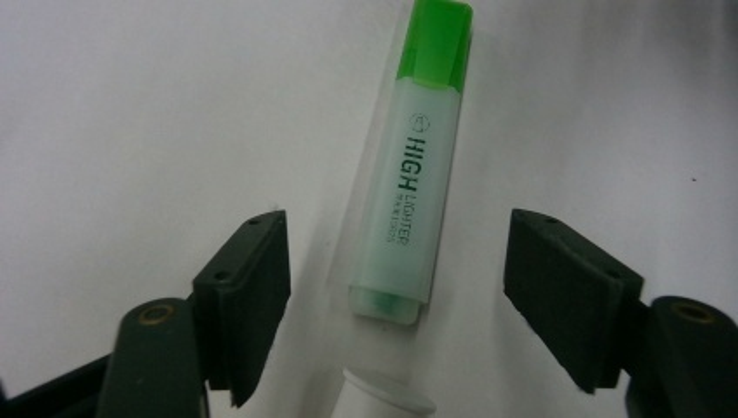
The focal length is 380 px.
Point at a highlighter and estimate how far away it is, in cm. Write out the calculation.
Pixel: (406, 197)
Edge pixels: (378, 154), (450, 166)
Span in the image = √((450 − 378)² + (166 − 154)²) = 73 px
Physical span ≈ 2.5 cm
Depth = focal length × physical span ÷ span in the image = 380 × 2.5 ÷ 73 = 13.0 cm
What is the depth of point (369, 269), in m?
0.11
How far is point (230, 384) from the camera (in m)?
0.07
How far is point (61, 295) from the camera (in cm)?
11.9
